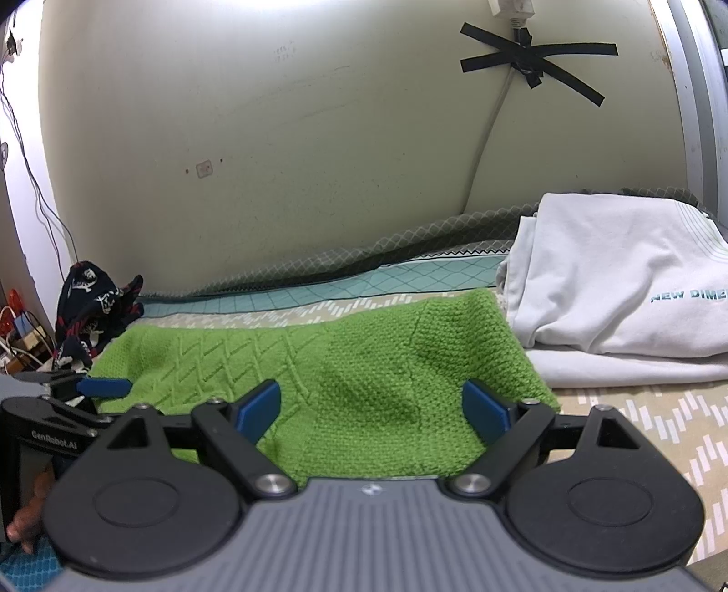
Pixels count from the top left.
Point to a dark patterned garment, then give the depth in centimeters. If it isn't there, say "n/a". <91, 305>, 37.7 centimeters
The spot at <374, 51> is less than 70 centimeters from camera, true? yes
the spot at <578, 308> or the spot at <526, 269> nearer to camera the spot at <578, 308>
